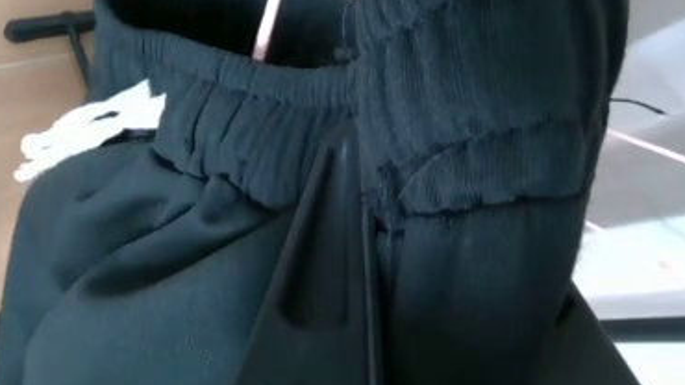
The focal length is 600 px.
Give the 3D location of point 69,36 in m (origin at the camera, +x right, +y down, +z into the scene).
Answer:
(-0.595, -0.341, 1.288)

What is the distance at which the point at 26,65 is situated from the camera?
49.06 inches

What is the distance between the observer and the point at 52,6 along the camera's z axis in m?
1.297

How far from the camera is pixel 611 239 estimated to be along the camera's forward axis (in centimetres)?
76.5

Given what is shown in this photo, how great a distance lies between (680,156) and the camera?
65.8 centimetres

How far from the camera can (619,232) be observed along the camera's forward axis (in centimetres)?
74.9

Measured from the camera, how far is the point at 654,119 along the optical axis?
671 millimetres

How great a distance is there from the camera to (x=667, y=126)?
26.05 inches

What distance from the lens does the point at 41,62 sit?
4.145 feet

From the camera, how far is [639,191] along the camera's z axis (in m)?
0.715

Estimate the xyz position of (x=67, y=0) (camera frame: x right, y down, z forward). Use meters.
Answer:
(-0.614, -0.428, 1.316)

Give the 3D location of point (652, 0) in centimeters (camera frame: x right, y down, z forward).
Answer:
(33.6, -20.8, 62.6)
